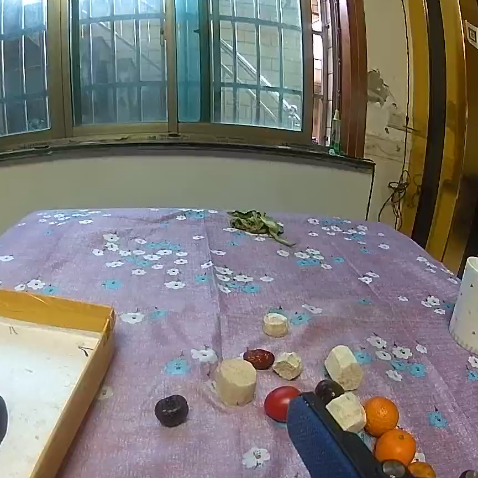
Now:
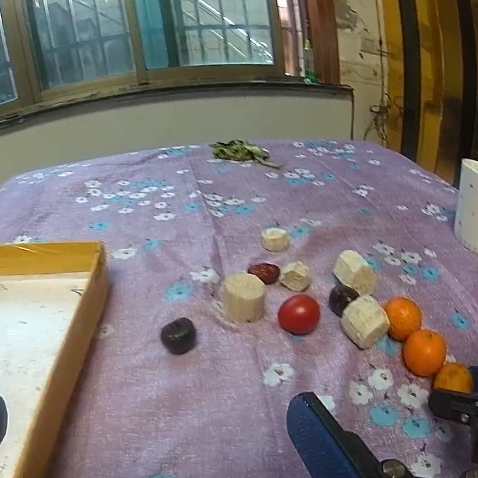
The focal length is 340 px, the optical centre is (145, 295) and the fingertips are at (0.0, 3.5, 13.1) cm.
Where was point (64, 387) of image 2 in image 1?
[62, 442]
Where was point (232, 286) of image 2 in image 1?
[226, 371]
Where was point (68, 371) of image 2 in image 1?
[68, 427]
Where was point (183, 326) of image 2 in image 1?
[177, 403]
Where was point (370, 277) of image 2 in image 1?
[358, 373]
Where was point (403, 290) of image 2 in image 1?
[387, 387]
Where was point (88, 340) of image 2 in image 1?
[89, 401]
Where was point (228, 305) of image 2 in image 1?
[221, 388]
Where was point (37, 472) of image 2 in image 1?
out of view
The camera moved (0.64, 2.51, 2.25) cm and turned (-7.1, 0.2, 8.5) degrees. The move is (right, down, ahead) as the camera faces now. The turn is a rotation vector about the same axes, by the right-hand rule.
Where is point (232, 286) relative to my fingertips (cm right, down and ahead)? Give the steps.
Match in image 1: (226, 371)
Lens distortion: too large to triangulate
Estimated depth ≈ 24.9 cm
Right of the camera = (x - centre x) * depth / focal length = (232 - 145) * 24.9 / 340 = 6.4 cm
Down from the camera = (y - centre y) * depth / focal length = (286 - 295) * 24.9 / 340 = -0.7 cm
Offset = (right, down, depth) - fingertips = (6.4, -0.7, 24.9) - (0.0, 3.5, 13.1) = (6.4, -4.2, 11.8) cm
Would closing now pinch that exact spot? no
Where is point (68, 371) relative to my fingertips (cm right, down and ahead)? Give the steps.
Match in image 1: (68, 427)
Lens distortion: too large to triangulate
Estimated depth ≈ 21.1 cm
Right of the camera = (x - centre x) * depth / focal length = (68 - 145) * 21.1 / 340 = -4.8 cm
Down from the camera = (y - centre y) * depth / focal length = (371 - 295) * 21.1 / 340 = 4.7 cm
Offset = (right, down, depth) - fingertips = (-4.8, 4.7, 21.1) - (0.0, 3.5, 13.1) = (-4.8, 1.2, 8.0) cm
Would closing now pinch that exact spot? no
